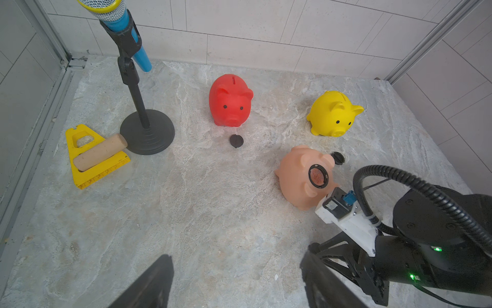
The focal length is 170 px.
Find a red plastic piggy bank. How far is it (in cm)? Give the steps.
Pixel: (231, 95)
Edges: (209, 98), (251, 102)
Apparent size = √((251 - 209)² + (102 - 98)²) = 42 px
Real size ≈ 9.6 cm
Distance = focal length × real size / apparent size = 170 × 9.6 / 42 = 38.9 cm
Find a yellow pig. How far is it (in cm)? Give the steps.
Pixel: (332, 114)
Edges: (314, 102), (348, 128)
Apparent size = √((348 - 314)² + (128 - 102)²) = 43 px
Real size ≈ 10.8 cm
Distance = focal length × real size / apparent size = 170 × 10.8 / 43 = 42.7 cm
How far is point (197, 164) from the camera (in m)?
0.38
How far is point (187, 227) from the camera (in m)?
0.32
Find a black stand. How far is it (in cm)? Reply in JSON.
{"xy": [147, 127], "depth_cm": 37.2}
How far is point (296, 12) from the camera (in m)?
0.50
